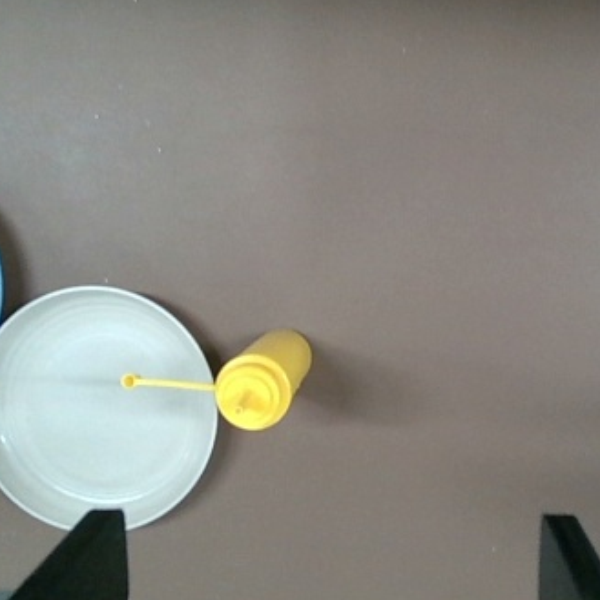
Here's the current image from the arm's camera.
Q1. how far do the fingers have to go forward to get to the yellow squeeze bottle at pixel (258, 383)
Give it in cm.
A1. 26.5 centimeters

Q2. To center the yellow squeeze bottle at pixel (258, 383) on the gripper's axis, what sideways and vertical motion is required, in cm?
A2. Left 6.5 centimeters and down 3.9 centimeters

